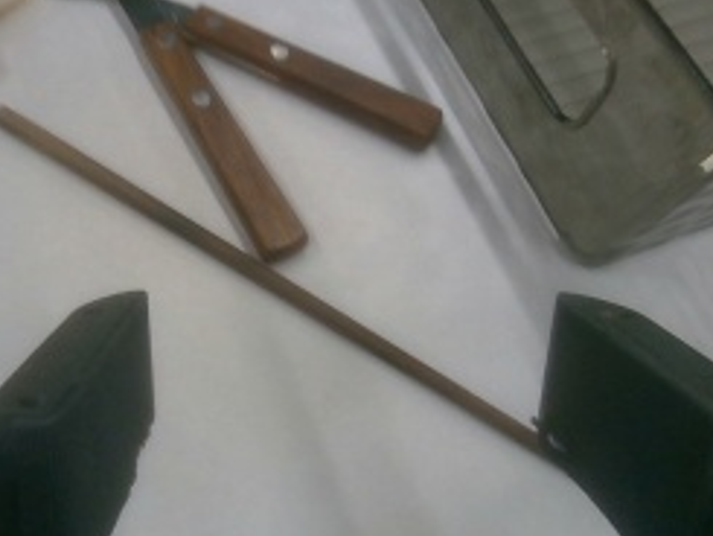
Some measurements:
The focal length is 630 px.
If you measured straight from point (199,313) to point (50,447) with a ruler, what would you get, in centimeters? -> around 12.8 cm
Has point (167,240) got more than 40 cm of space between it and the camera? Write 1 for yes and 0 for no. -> 0
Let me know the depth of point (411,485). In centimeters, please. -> around 17.9 cm
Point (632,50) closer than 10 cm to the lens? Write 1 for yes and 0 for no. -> 0
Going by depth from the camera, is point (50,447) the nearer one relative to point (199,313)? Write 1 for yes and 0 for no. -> 1
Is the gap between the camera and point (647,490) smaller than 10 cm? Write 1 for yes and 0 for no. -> 1
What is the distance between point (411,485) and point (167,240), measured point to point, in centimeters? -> around 10.5 cm
